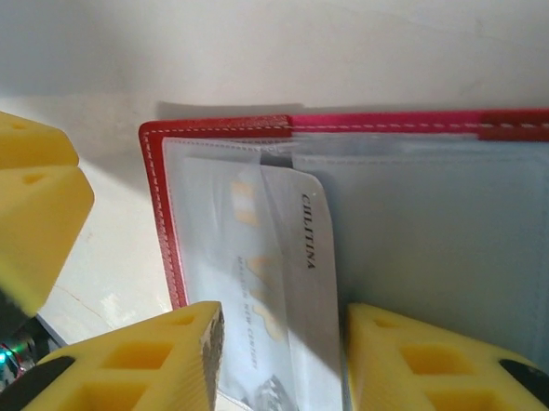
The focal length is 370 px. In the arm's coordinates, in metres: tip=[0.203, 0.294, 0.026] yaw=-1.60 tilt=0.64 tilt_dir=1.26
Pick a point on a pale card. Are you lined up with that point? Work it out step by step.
Pale card: at (286, 245)
Spot straight below the gripper: (294, 309)
Offset right in the image ≈ -0.003 m
Offset up in the image ≈ 0.018 m
Image right, in the arm's axes = (cos(yaw), sin(yaw)) = (cos(-1.60), sin(-1.60)) = (-0.029, -1.000)
Image up, in the arm's axes = (-sin(yaw), cos(yaw)) = (1.000, -0.029)
Move = offset right × image right + offset up × image up = -0.003 × (-0.029, -1.000) + 0.018 × (1.000, -0.029) = (0.018, 0.002) m
New position = tip + move = (0.203, 0.294) + (0.018, 0.002) = (0.221, 0.296) m
Length of the move = √(0.018² + 0.002²) = 0.018 m
Lined up (within 0.02 m)? 0.018 < 0.02, so yes
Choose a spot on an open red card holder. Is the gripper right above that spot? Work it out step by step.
Open red card holder: at (217, 129)
Spot straight below the gripper: (294, 309)
Offset right in the image ≈ -0.032 m
Offset up in the image ≈ 0.044 m
Image right, in the arm's axes = (cos(yaw), sin(yaw)) = (cos(-1.60), sin(-1.60)) = (-0.029, -1.000)
Image up, in the arm's axes = (-sin(yaw), cos(yaw)) = (1.000, -0.029)
Move = offset right × image right + offset up × image up = -0.032 × (-0.029, -1.000) + 0.044 × (1.000, -0.029) = (0.045, 0.031) m
New position = tip + move = (0.203, 0.294) + (0.045, 0.031) = (0.248, 0.325) m
Length of the move = √(0.045² + 0.031²) = 0.055 m
Lined up (within 0.02 m)? 0.055 ≥ 0.02, so no
